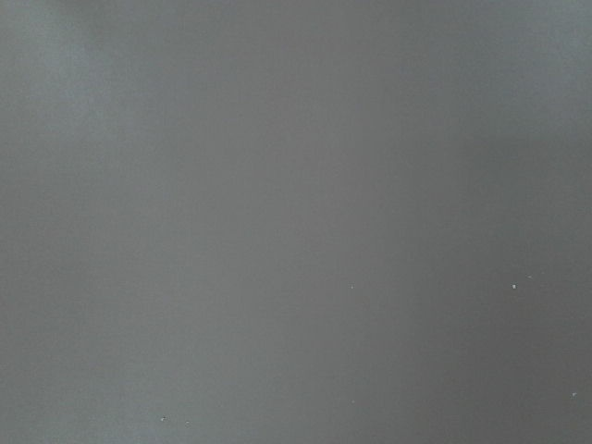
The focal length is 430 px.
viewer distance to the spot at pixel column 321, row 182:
39 centimeters
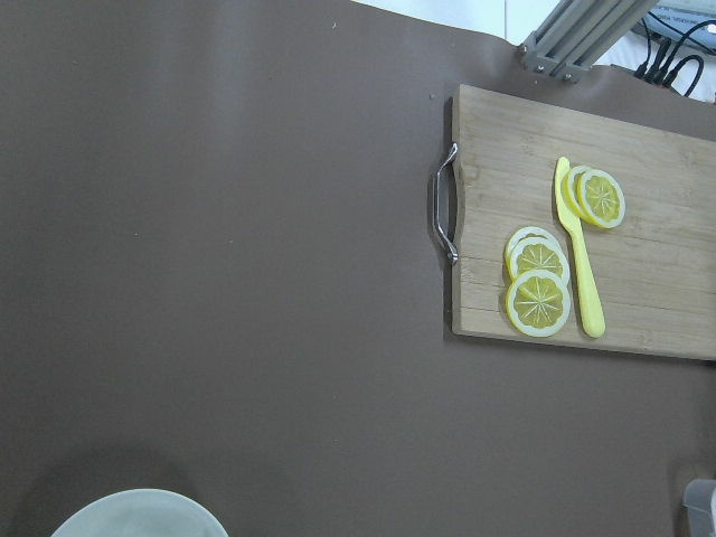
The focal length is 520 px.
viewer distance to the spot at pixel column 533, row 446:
44 centimeters
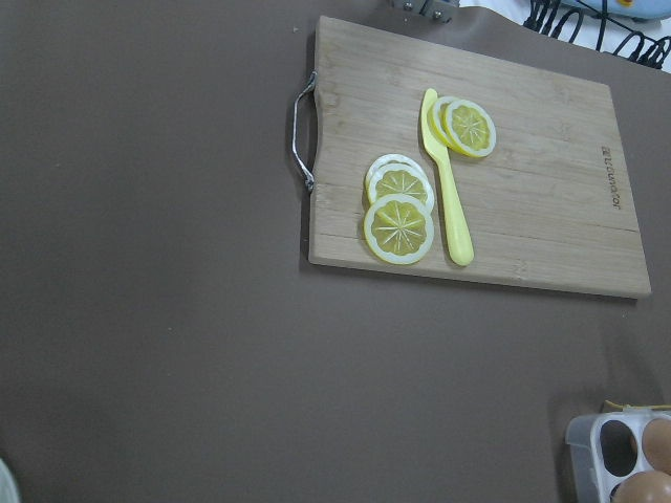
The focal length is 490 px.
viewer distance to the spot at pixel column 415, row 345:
39 centimeters
